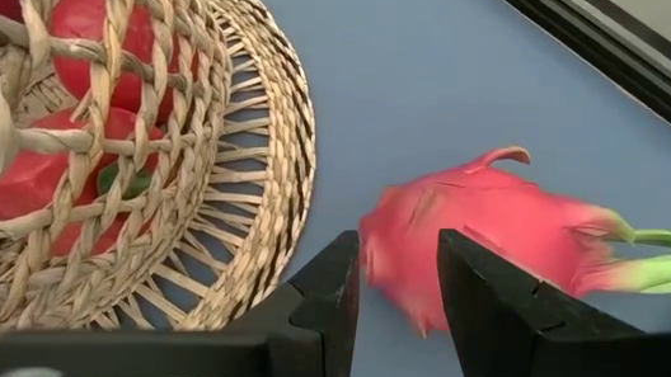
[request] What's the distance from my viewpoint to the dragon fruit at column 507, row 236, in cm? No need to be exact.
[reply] 18 centimeters
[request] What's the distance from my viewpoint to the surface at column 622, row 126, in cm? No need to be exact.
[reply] 29 centimeters
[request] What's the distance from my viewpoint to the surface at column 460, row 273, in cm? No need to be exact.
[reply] 9 centimeters
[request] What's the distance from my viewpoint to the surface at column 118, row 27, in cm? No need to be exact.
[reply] 8 centimeters
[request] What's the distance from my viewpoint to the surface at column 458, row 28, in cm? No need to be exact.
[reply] 32 centimeters
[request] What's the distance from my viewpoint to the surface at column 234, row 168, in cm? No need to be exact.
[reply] 28 centimeters
